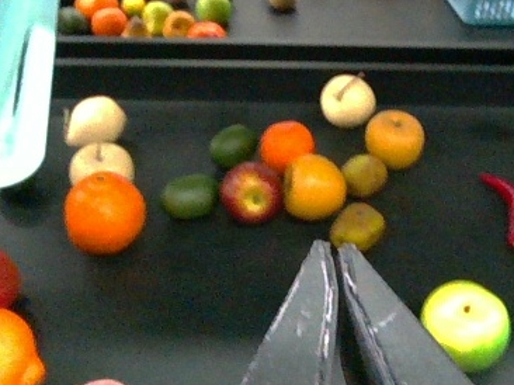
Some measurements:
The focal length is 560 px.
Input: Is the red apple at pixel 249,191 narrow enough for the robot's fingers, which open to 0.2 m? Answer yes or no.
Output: yes
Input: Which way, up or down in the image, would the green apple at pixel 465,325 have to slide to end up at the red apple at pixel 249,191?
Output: up
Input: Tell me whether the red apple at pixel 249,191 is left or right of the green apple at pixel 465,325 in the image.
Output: left
